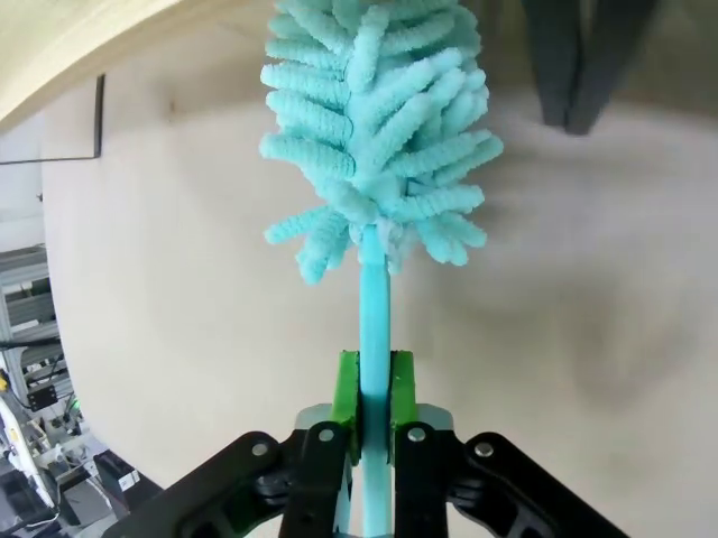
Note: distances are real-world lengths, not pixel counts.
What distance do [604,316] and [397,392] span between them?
126 millimetres

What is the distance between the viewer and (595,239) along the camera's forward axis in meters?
0.17

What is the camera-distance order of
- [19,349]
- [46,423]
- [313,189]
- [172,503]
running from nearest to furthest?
1. [172,503]
2. [313,189]
3. [19,349]
4. [46,423]

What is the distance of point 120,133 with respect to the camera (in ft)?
1.04

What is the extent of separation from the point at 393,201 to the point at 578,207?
11.8 centimetres

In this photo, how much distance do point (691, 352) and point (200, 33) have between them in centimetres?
38.2

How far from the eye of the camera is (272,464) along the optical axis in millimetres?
92

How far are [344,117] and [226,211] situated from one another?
0.19 meters

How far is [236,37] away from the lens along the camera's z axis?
240mm

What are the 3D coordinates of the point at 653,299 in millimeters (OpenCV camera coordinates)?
(146, 11, 164)

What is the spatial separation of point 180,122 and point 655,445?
1.280 ft

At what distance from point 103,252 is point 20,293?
2123 mm

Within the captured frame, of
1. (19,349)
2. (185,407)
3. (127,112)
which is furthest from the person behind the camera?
(19,349)

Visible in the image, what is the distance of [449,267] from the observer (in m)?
0.21

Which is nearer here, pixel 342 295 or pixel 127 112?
pixel 342 295

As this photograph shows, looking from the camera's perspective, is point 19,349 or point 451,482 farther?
point 19,349

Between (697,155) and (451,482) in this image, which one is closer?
(451,482)

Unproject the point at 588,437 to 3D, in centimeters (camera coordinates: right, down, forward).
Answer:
(12.9, 9.0, 19.1)

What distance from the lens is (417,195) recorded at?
0.360 ft

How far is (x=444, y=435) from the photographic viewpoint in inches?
3.89

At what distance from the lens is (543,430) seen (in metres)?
0.20

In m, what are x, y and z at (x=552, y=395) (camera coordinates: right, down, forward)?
(0.105, 0.064, 0.197)

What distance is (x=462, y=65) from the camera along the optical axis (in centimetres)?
10.5
